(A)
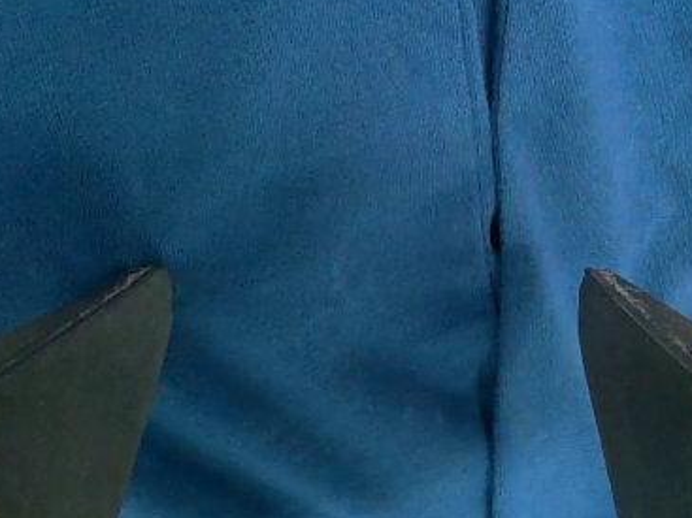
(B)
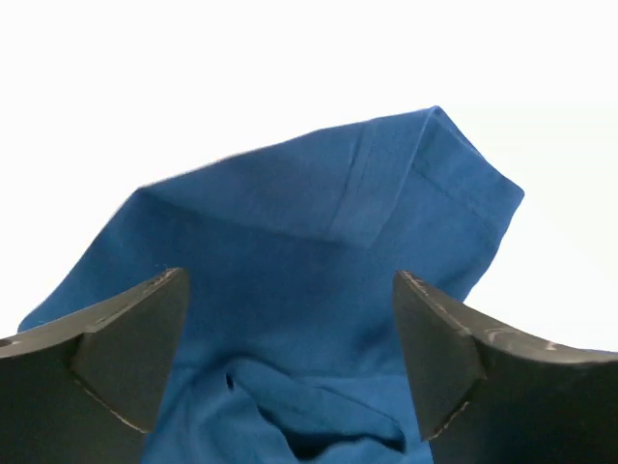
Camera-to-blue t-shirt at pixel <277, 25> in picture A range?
5.1 in

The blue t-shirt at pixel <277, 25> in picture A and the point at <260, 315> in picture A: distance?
2.4 in

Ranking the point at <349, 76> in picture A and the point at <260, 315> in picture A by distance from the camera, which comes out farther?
the point at <260, 315> in picture A

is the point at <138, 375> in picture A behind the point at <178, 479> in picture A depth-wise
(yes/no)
no

